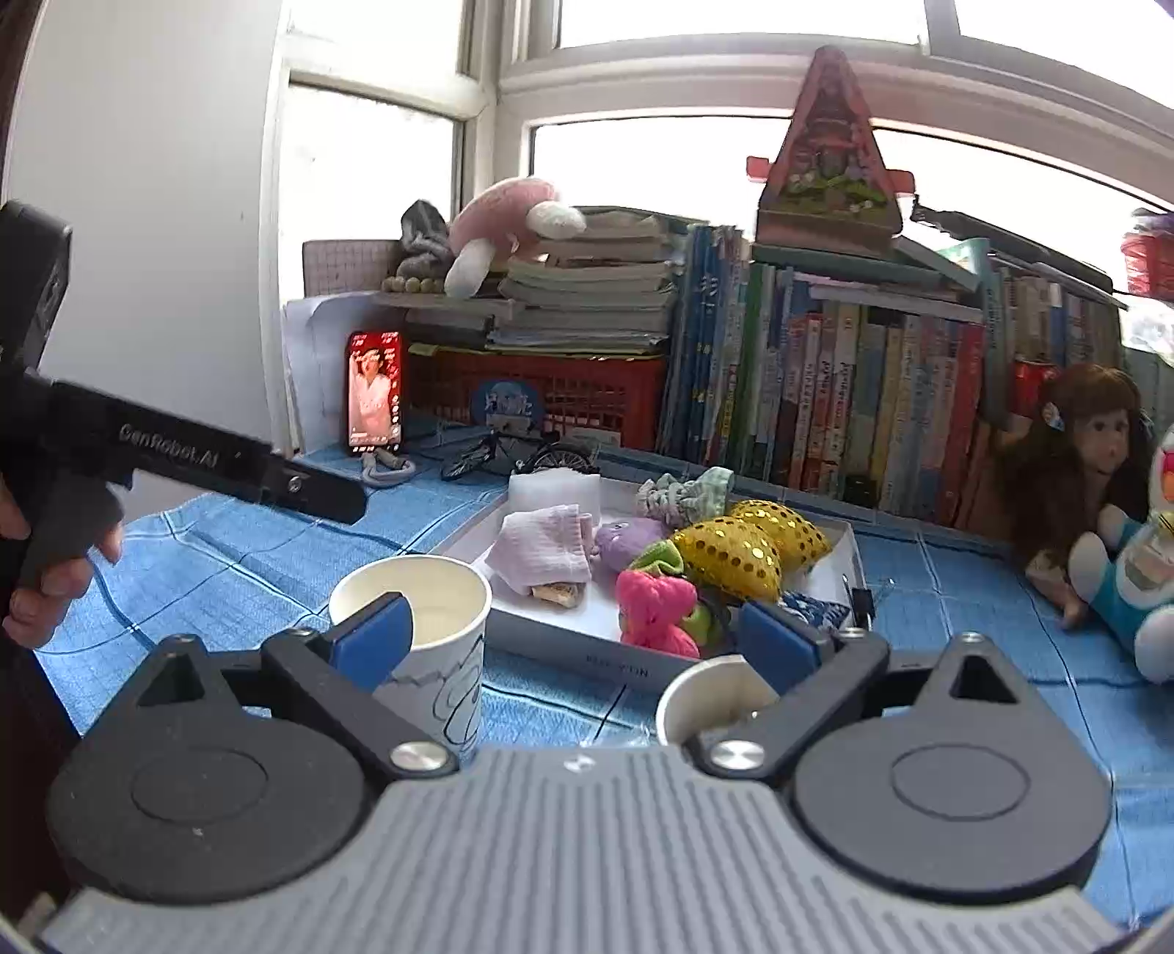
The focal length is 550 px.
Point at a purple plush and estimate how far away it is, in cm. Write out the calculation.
Location: (621, 541)
Edge pixels: (599, 558), (649, 519)
Apparent span = sqrt((649 - 599)**2 + (558 - 519)**2) = 63 px
True span ~ 5.1 cm
Distance = focal length * true span / apparent span = 550 * 5.1 / 63 = 44.5 cm
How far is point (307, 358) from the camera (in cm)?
61.6
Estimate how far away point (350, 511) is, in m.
0.207
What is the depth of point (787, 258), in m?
0.538
